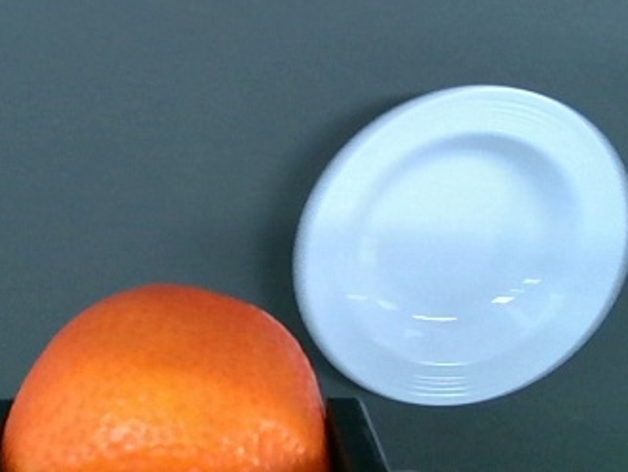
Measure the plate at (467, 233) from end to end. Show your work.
Real size ≈ 22.1 cm
Edge pixels: (341, 368), (587, 122)
Apparent size = √((587 − 341)² + (368 − 122)²) = 348 px
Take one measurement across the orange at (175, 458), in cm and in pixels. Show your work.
Real size ≈ 5.9 cm
Edge pixels: (2, 458), (328, 458)
Apparent size = 328 − 2 = 326 px
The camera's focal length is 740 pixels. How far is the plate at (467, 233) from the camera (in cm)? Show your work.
Distance = focal length × real size / apparent size = 740 × 22.1 / 348 = 47.0 cm
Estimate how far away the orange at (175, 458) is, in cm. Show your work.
Distance = focal length × real size / apparent size = 740 × 5.9 / 326 = 13.4 cm
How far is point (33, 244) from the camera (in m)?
0.47
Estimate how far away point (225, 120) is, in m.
0.46
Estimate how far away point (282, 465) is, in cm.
12.8
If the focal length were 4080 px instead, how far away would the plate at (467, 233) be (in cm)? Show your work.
Distance = focal length × real size / apparent size = 4080 × 22.1 / 348 = 259.1 cm
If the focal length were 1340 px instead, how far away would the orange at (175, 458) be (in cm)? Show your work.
Distance = focal length × real size / apparent size = 1340 × 5.9 / 326 = 24.3 cm
